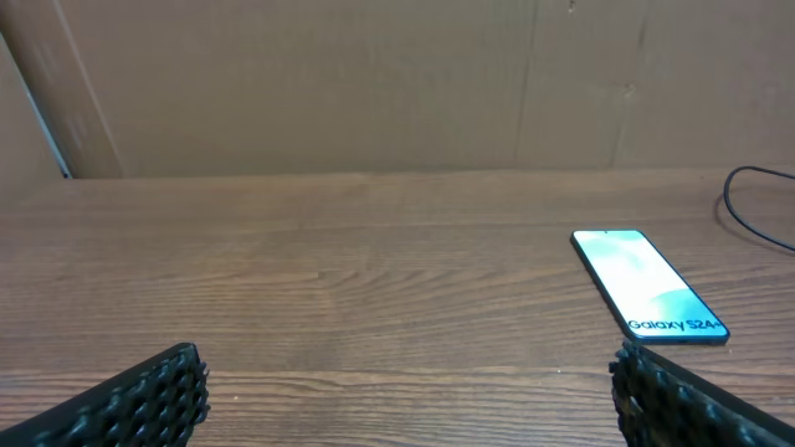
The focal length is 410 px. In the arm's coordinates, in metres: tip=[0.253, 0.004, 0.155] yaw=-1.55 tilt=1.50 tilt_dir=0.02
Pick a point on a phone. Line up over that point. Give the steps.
Phone: pixel (661, 311)
Going straight down, the gripper lands: below the image
Error right in the image ~ 0.215 m
Error up in the image ~ 0.188 m
Image right, in the arm's axes = (cos(yaw), sin(yaw)) = (cos(-1.55), sin(-1.55)) = (0.021, -1.000)
Image up, in the arm's axes = (-sin(yaw), cos(yaw)) = (1.000, 0.021)
Move = error right * image right + error up * image up = 0.215 * (0.021, -1.000) + 0.188 * (1.000, 0.021) = (0.193, -0.211) m
Target = tip + move = (0.253, 0.004) + (0.193, -0.211) = (0.446, -0.207) m
Distance to move = sqrt(0.193**2 + (-0.211)**2) = 0.286 m
Already lined up (within 0.02 m)? 0.286 >= 0.02, so no
